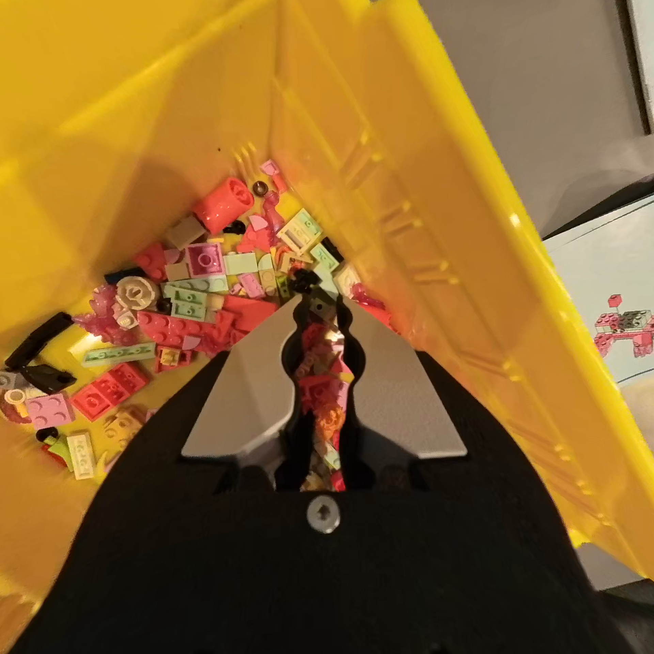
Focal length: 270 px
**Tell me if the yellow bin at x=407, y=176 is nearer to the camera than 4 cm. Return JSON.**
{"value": false}

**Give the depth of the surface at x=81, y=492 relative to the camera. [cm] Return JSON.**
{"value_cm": 14.4}

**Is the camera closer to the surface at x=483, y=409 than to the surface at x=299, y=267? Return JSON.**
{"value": true}

